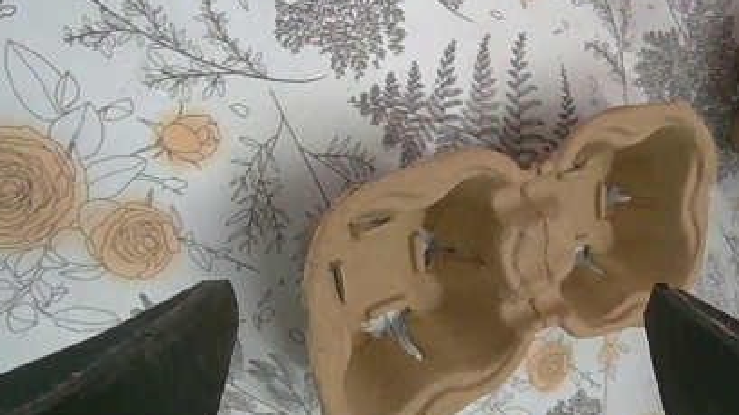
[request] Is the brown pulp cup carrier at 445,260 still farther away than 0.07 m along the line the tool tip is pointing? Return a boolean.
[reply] true
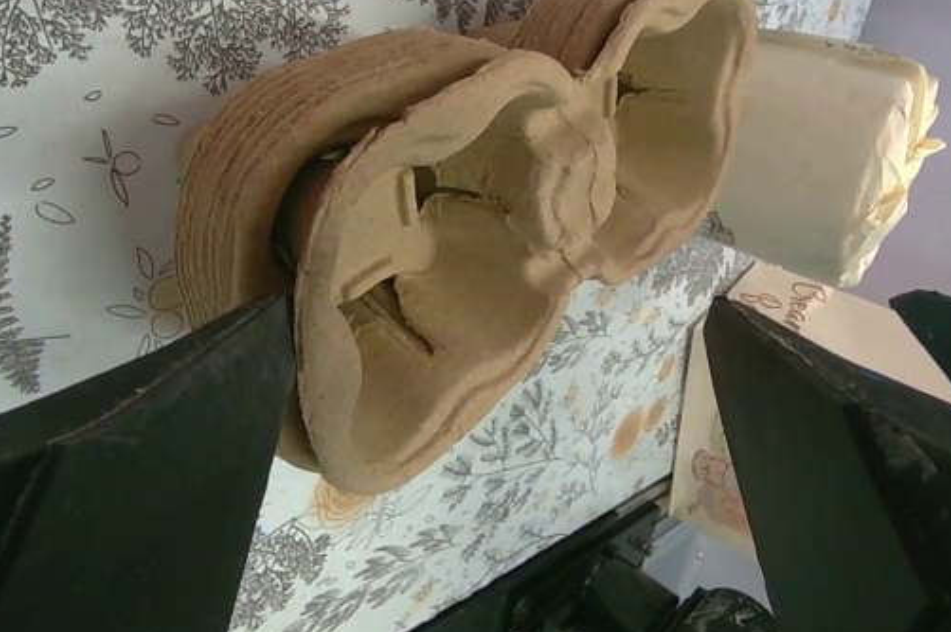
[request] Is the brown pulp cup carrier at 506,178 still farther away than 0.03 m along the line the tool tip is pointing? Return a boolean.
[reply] true
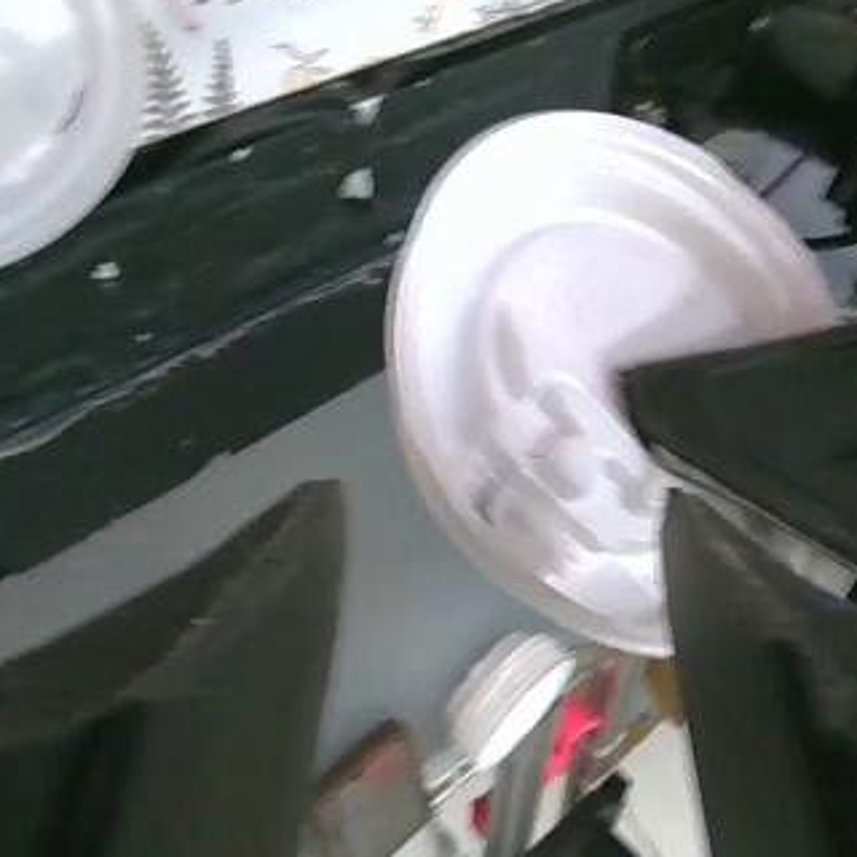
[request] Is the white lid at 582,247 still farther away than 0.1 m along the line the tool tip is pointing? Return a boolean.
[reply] false
